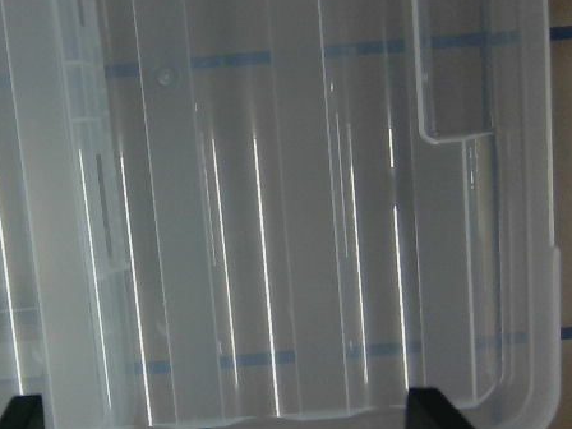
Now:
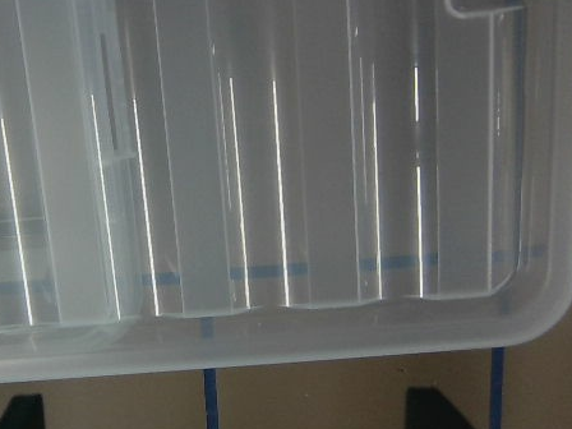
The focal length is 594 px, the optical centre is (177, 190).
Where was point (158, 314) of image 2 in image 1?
[152, 425]
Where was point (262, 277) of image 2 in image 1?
[252, 383]
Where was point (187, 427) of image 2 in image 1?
out of view
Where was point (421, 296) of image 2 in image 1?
hidden
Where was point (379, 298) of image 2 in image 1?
[368, 408]
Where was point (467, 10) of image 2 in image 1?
[441, 137]
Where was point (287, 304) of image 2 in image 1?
[278, 415]
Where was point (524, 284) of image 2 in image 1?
[508, 394]
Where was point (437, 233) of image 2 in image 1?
[422, 343]
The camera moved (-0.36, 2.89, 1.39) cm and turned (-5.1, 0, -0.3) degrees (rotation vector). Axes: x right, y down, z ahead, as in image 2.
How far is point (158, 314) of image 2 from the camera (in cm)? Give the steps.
In image 1: (152, 425)
Lens distortion: small
Without the rotation = (152, 425) rotated by (5.1, 0, 0.3) degrees = (152, 366)
Disparity in y = 366 - 314 = 52 px
Pixels from centre = 366 - 190 = 176 px
Depth = (focal length × move down - pixels from centre × move ahead) / disparity = (594 × 2.89 - 176 × 1.39) / 52 = (1716.66 - 244.64) / 52 = 1472.02 / 52 = 28.3 cm
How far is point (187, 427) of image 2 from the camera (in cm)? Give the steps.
In image 1: out of view, so can't triangulate
Estimated depth ≈ 50.7 cm
